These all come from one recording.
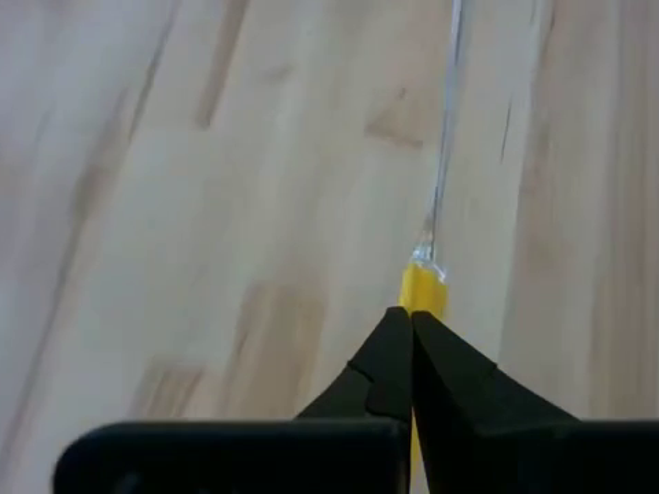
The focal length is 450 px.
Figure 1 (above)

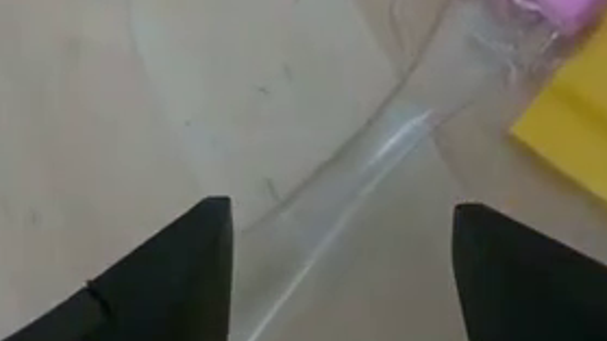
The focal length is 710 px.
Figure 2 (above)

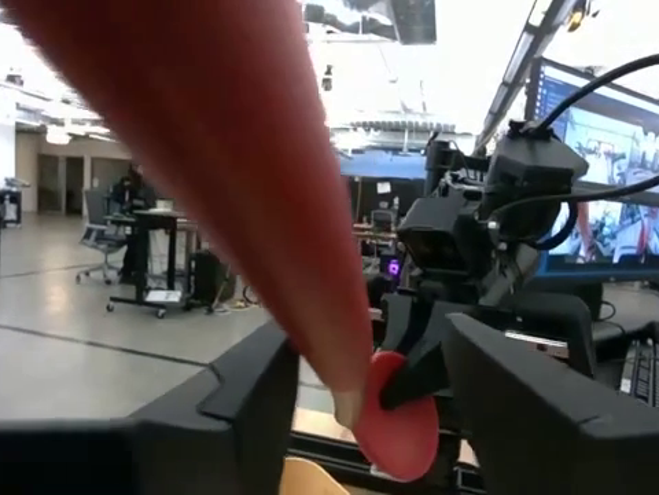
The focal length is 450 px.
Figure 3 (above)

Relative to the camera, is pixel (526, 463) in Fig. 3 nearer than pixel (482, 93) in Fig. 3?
yes
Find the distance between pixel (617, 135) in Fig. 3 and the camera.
roughly 89.8 cm
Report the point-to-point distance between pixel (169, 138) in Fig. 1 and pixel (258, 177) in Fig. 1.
roughly 5.7 cm
